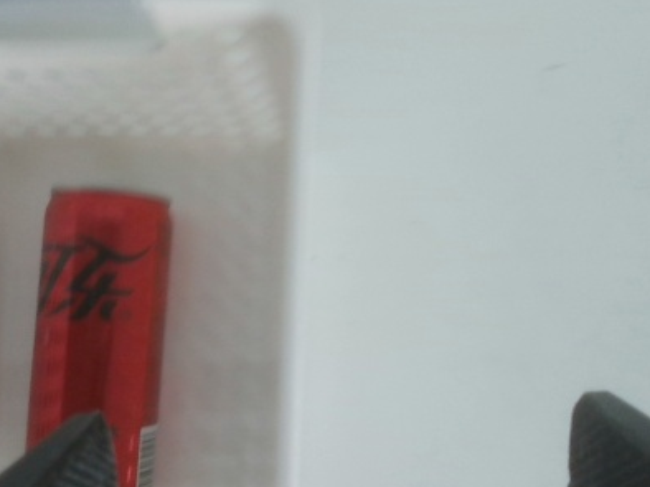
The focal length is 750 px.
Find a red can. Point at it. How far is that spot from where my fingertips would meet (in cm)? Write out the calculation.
Where the fingertips would meet: pixel (351, 462), depth ≈ 11.9 cm
Red can: pixel (108, 228), depth ≈ 30.1 cm
Forward = object depth − fingertip depth = 30.1 − 11.9 = 18.2 cm
Right of the fingertips ≈ -9.2 cm
Down from the fingertips ≈ -4.7 cm
Distance = √(forward² + right² + down²) = √(18.2² + (-9.2)² + (-4.7)²) = 20.9 cm
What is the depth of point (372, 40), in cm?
37.6
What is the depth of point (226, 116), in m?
0.328
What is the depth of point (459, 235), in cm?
36.1
